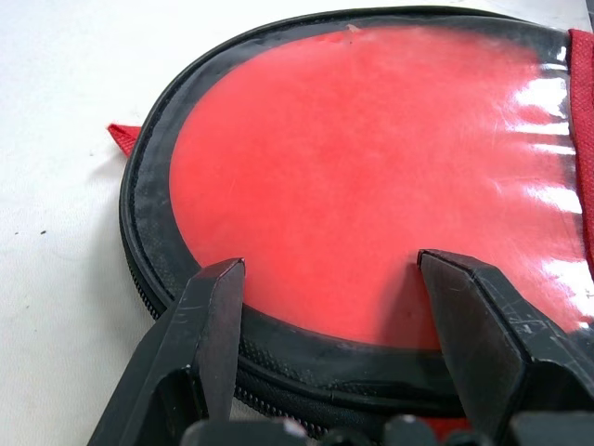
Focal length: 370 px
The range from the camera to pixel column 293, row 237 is 11.6 cm.
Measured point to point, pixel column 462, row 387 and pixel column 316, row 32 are 16.4 cm apart.
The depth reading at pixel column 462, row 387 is 7.5 cm.
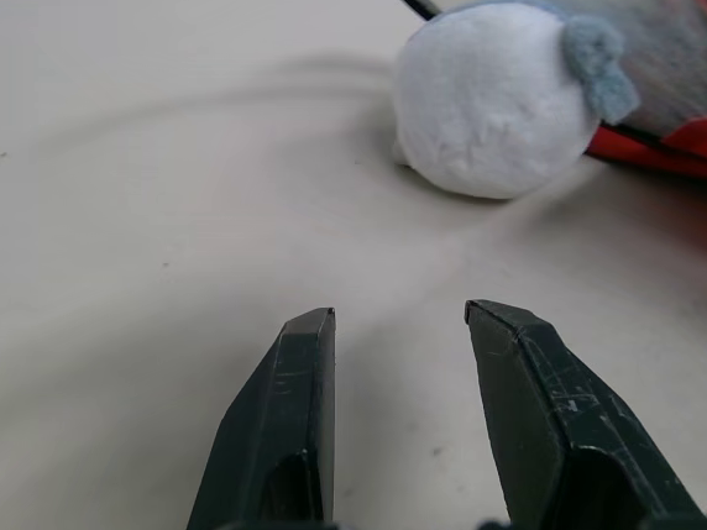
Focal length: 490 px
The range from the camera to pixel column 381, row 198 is 19.0 cm.
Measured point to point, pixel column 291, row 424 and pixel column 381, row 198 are 13.5 cm apart.
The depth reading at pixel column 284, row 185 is 19.3 cm.
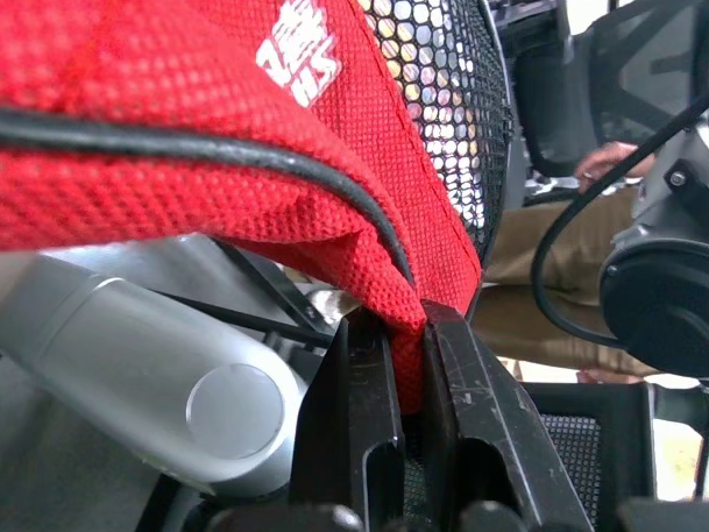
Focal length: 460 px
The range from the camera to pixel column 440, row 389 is 6.8 cm.
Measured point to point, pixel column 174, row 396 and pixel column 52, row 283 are 12.8 cm apart.
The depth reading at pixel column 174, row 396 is 26.1 cm.
